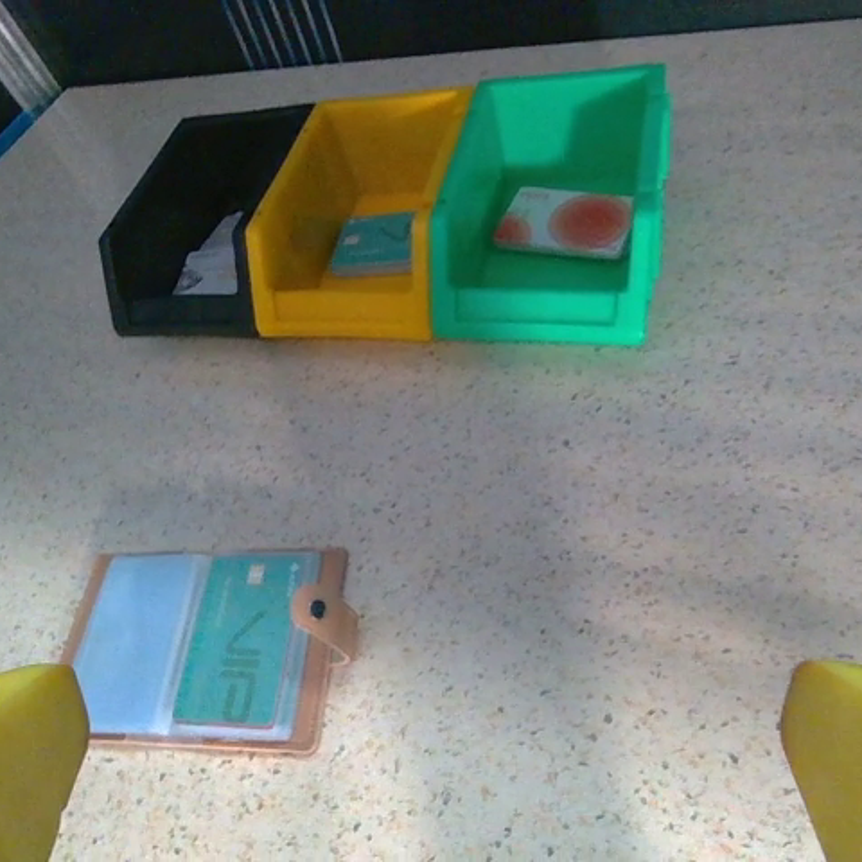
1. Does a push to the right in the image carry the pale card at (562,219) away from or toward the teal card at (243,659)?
away from
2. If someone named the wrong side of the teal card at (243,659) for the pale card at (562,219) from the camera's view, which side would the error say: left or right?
left
